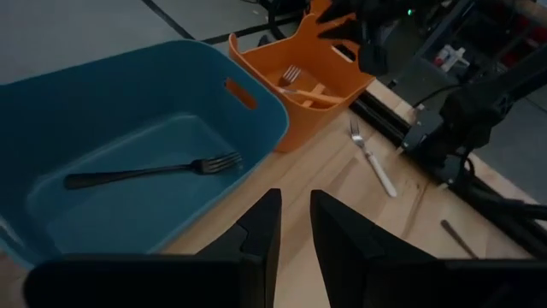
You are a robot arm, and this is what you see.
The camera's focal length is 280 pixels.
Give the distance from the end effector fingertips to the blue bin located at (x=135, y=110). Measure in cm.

32.1 centimetres

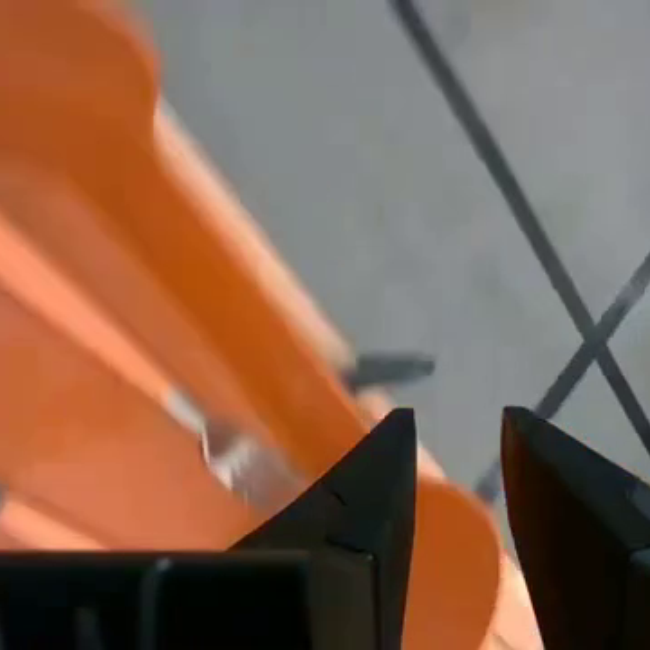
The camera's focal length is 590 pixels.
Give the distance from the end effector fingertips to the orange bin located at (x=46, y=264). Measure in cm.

21.2 centimetres

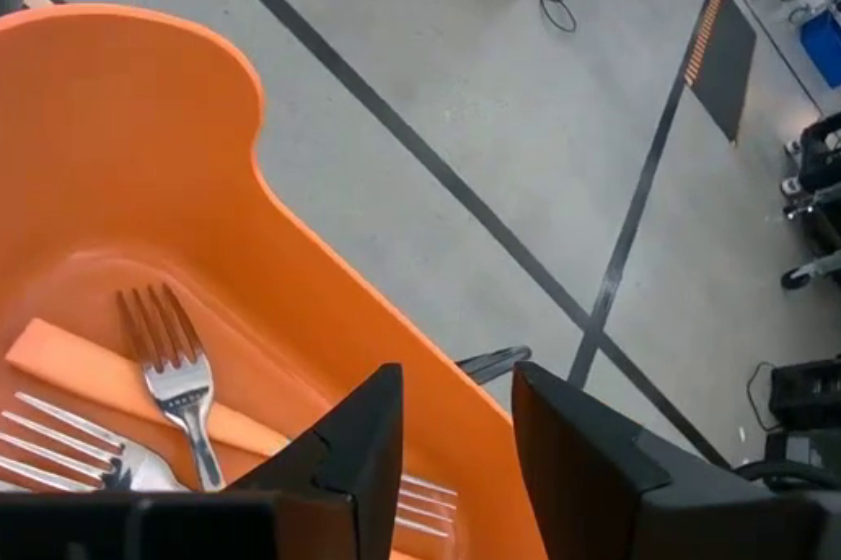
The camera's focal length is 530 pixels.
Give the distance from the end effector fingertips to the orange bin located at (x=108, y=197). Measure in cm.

15.5 centimetres

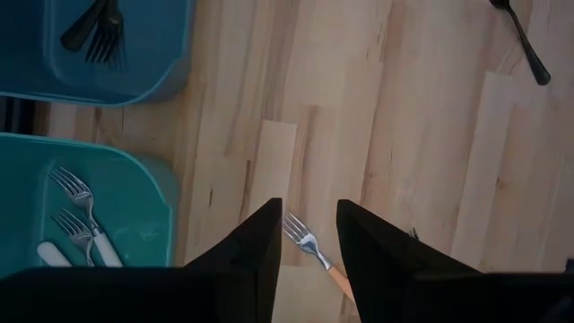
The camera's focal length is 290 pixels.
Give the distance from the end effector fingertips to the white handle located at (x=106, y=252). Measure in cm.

32.3 centimetres

